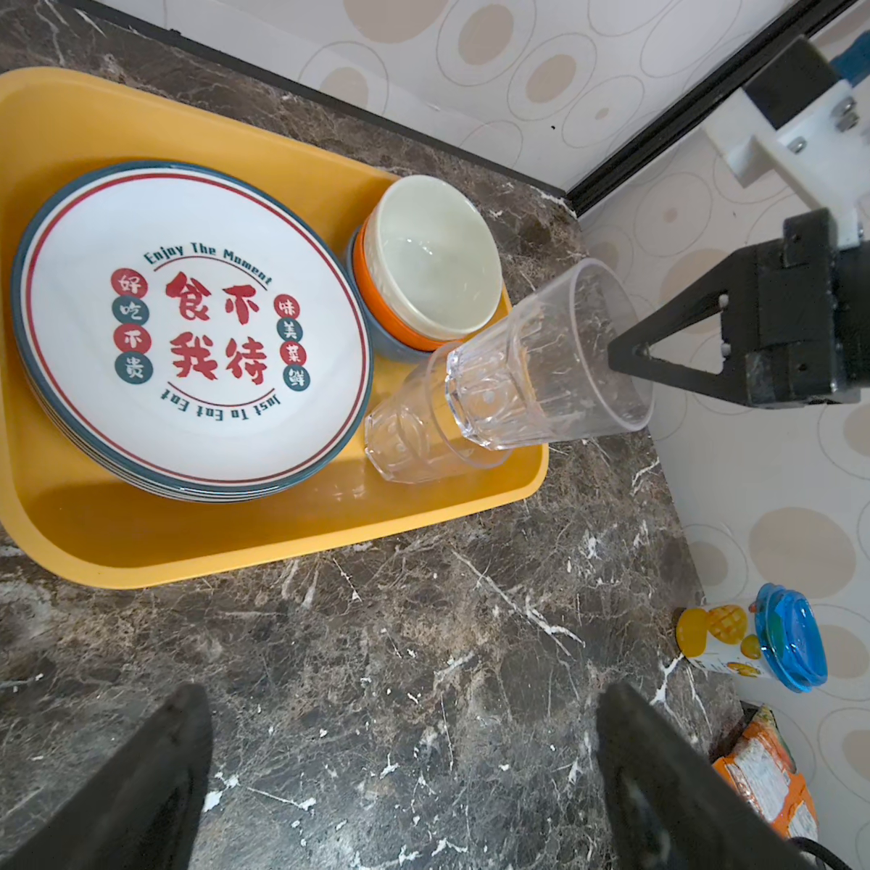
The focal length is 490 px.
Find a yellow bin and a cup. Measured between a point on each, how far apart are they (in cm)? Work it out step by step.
Yellow bin: pixel (55, 125), depth ≈ 25.6 cm
Cup: pixel (538, 388), depth ≈ 24.0 cm
Difference in the image plane ≈ 28.1 cm
Depth difference = 25.6 − 24.0 = 1.6 cm
Total distance = √(difference in the image plane² + depth difference²) = √(28.1² + 1.6²) = 28.1 cm
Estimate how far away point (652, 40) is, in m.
0.560
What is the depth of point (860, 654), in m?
0.564
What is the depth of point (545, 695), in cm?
41.4
